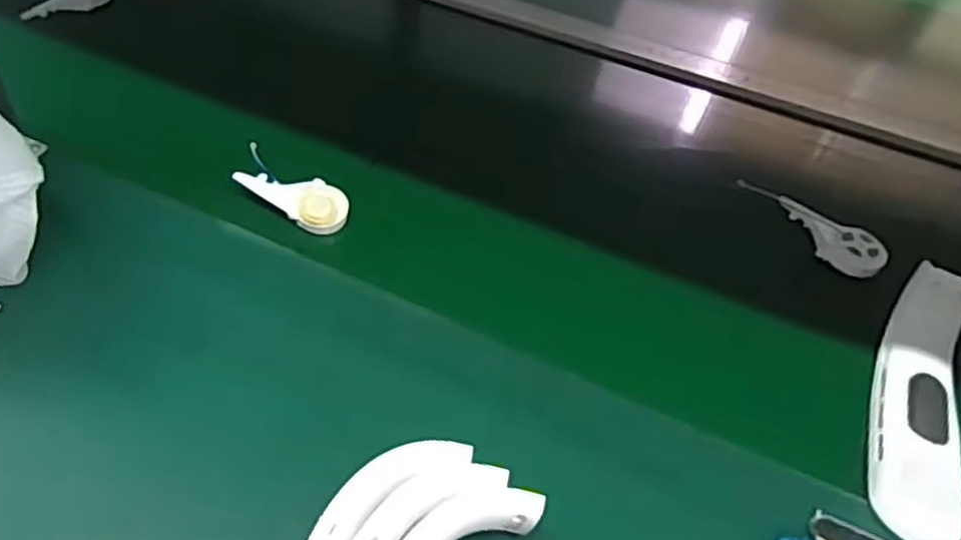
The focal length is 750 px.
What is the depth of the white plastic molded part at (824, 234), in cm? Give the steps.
Edges: (736, 182), (888, 259)
Physical size ≈ 14.4 cm
Apparent size = √((888 − 736)² + (259 − 182)²) = 170 px
Distance = focal length × physical size / apparent size = 750 × 14.4 / 170 = 63.5 cm
